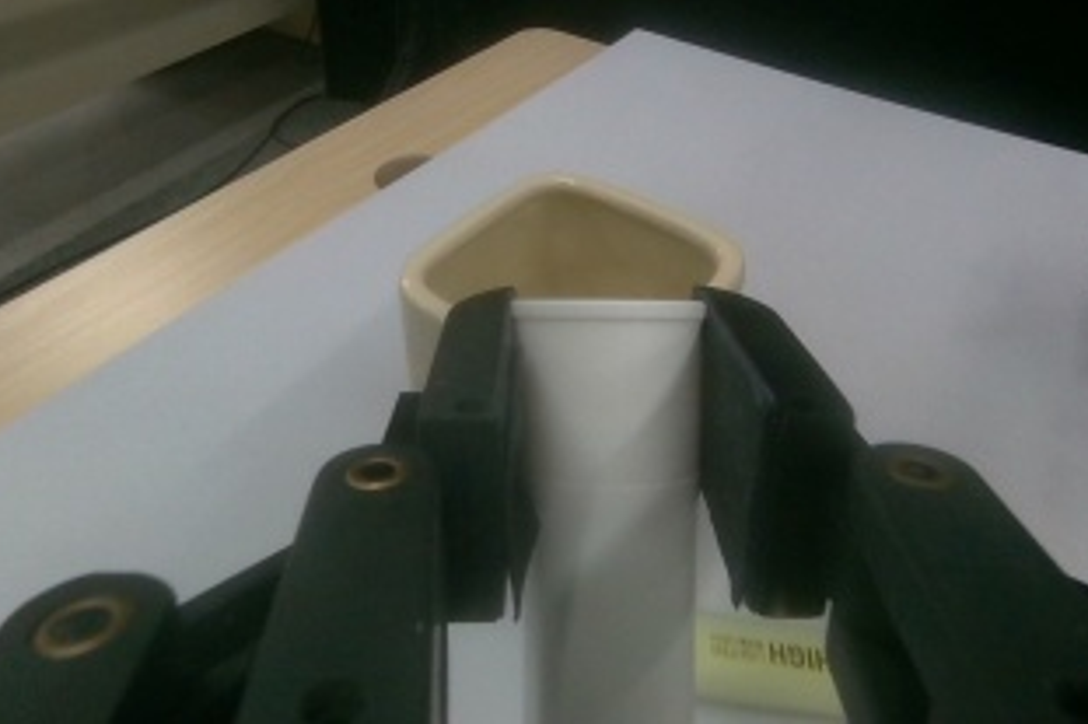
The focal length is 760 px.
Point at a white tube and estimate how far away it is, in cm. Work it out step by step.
Position in the image: (606, 348)
Edge pixels: (540, 512), (694, 512)
Span in the image = 694 - 540 = 154 px
True span ~ 1.9 cm
Distance from the camera = focal length * true span / span in the image = 760 * 1.9 / 154 = 9.4 cm
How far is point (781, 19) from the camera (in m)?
0.864
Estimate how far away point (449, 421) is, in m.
0.073
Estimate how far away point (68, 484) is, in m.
0.283
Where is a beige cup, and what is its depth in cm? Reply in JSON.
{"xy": [564, 239], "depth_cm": 26.0}
